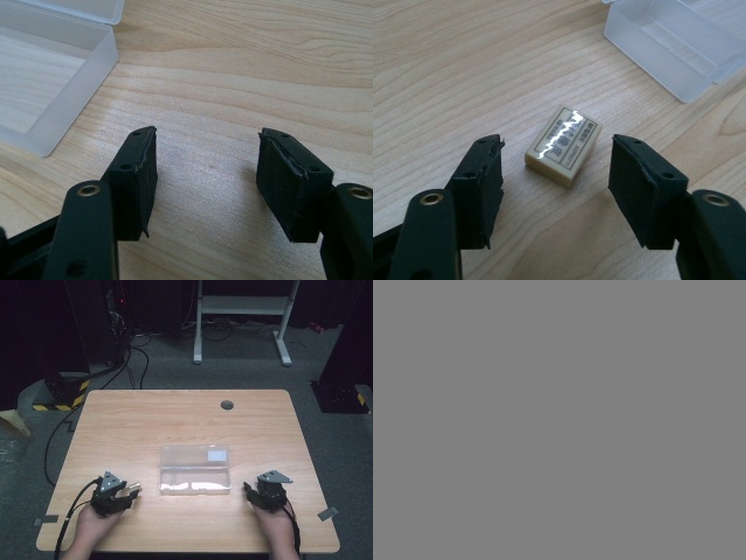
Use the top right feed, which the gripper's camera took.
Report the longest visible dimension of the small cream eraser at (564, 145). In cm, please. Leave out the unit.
3.3

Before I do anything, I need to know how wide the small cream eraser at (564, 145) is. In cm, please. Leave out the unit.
2.3

